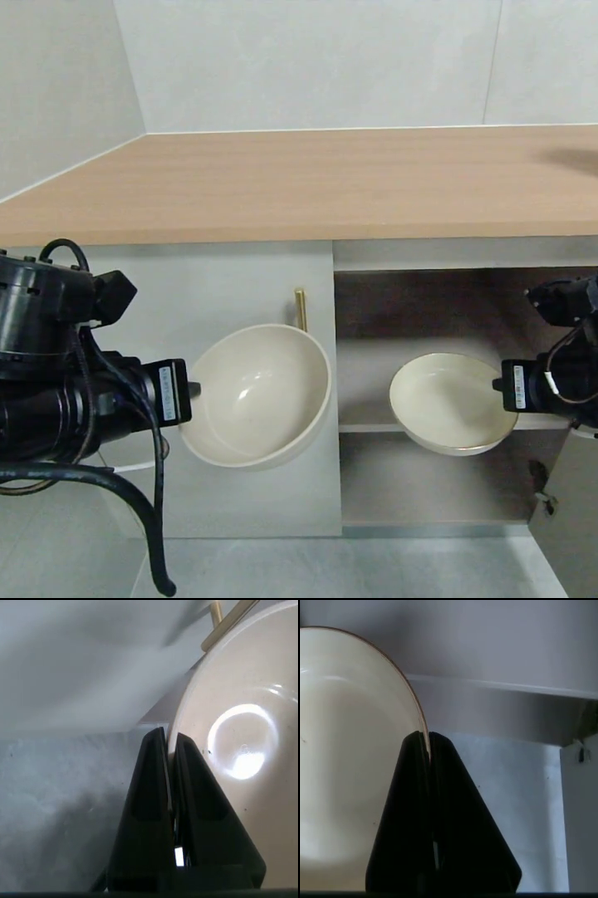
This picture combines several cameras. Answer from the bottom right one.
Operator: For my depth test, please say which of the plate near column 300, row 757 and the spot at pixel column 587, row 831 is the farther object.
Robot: The spot at pixel column 587, row 831.
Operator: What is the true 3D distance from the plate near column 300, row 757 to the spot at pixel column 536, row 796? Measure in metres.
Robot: 0.627 m.
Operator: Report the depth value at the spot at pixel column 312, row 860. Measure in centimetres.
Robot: 14.8 cm.
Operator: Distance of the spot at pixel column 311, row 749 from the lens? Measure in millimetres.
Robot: 154 mm.
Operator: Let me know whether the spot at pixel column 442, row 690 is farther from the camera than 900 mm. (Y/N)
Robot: N.
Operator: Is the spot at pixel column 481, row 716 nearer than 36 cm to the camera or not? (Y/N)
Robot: N.
